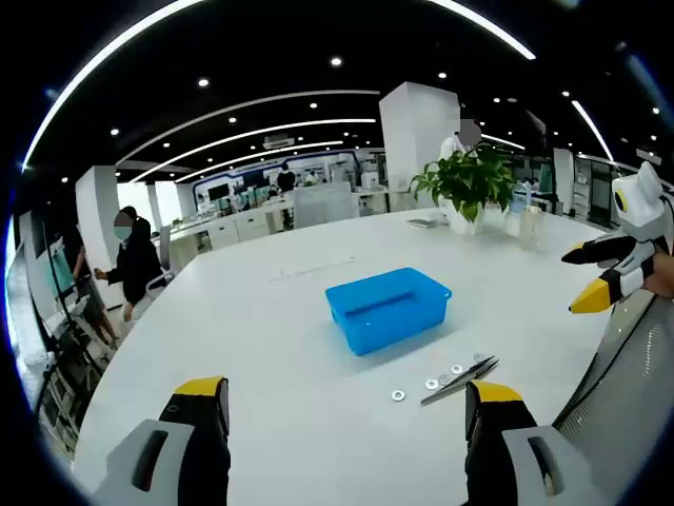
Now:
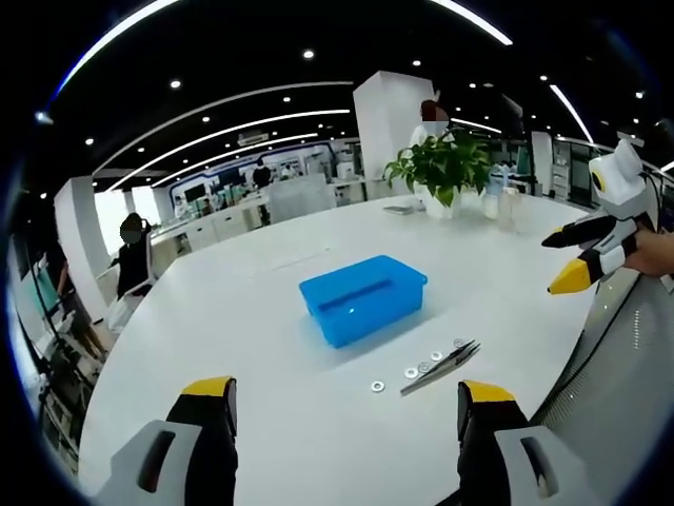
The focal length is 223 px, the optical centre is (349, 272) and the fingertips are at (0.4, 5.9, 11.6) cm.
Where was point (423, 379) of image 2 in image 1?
[443, 391]
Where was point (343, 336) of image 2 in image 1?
[367, 345]
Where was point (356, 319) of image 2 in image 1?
[380, 329]
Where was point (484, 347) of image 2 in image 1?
[503, 363]
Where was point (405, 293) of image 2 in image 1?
[429, 306]
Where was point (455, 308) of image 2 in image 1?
[477, 323]
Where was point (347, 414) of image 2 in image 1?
[366, 422]
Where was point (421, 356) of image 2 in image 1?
[442, 369]
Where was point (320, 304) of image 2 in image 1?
[346, 311]
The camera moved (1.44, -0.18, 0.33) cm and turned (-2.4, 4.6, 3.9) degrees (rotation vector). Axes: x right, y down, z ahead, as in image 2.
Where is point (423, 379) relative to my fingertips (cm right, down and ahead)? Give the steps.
Match in image 1: (443, 391)
Lens distortion: too large to triangulate
Depth by eye ≈ 22.5 cm
Right of the camera ≈ 8.6 cm
Down from the camera ≈ 12.3 cm
Offset = (right, down, depth) - fingertips = (8.6, 12.3, 22.5) - (0.4, 5.9, 11.6) = (8.2, 6.4, 10.9) cm
Would closing now pinch that exact spot? no
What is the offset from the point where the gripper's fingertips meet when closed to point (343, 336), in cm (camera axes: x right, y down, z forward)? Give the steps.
Match in image 1: (367, 345)
Lens distortion: too large to triangulate
Depth by eye ≈ 28.4 cm
Right of the camera ≈ -0.7 cm
Down from the camera ≈ 8.4 cm
Offset = (right, down, depth) - fingertips = (-0.7, 8.4, 28.4) - (0.4, 5.9, 11.6) = (-1.1, 2.5, 16.8) cm
Would closing now pinch that exact spot? no
